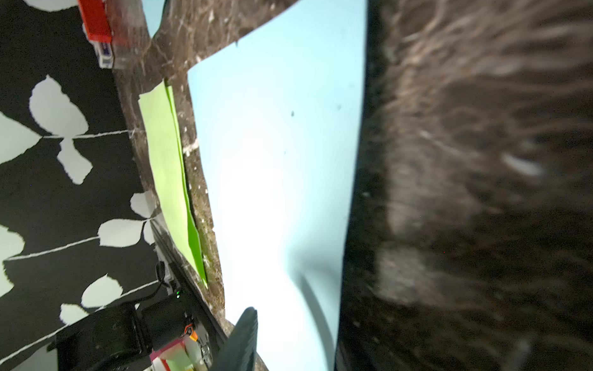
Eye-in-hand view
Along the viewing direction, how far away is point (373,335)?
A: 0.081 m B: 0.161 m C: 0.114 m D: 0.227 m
A: 0.081 m
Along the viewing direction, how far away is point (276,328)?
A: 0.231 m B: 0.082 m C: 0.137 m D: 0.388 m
C: 0.137 m
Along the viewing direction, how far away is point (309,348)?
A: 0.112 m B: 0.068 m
A: 0.112 m
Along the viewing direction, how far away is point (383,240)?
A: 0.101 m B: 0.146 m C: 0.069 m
C: 0.069 m
